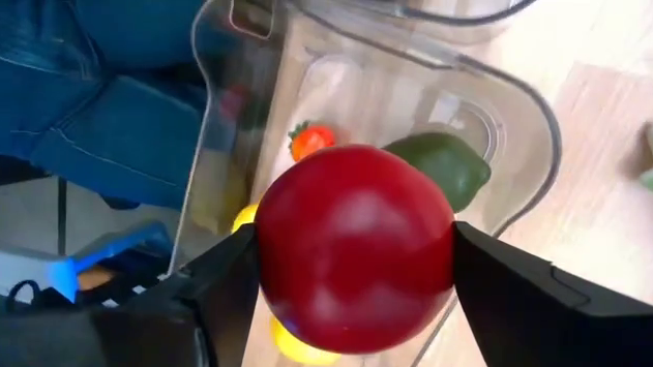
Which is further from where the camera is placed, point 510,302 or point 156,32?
point 156,32

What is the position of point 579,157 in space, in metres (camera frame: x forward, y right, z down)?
(0.196, 0.147, -0.015)

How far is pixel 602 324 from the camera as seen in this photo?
0.052 meters

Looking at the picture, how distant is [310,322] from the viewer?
9.1 cm

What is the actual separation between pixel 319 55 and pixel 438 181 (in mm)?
129

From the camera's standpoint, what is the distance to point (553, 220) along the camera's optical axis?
208mm

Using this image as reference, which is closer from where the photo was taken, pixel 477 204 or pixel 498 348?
pixel 498 348

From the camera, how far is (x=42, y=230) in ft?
5.059

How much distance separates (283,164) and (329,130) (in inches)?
1.99

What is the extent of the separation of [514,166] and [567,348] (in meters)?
0.173

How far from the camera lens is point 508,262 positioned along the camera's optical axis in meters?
0.077

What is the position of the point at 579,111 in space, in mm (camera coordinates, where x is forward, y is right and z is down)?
(192, 143, -41)

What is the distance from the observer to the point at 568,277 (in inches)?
2.72

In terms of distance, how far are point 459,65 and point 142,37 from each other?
0.431 meters

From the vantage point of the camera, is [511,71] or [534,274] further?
[511,71]

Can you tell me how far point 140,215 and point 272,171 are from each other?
116.0 cm

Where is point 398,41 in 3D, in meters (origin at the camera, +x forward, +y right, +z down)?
(0.224, 0.048, -0.094)

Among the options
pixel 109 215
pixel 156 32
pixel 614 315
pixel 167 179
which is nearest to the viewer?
pixel 614 315

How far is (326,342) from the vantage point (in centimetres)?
9.3

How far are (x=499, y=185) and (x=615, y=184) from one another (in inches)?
2.33

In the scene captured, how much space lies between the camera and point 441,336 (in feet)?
0.825

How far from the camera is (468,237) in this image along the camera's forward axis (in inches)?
3.66

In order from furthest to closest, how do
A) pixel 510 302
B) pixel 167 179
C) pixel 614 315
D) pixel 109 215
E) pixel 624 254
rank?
pixel 109 215 → pixel 167 179 → pixel 624 254 → pixel 510 302 → pixel 614 315
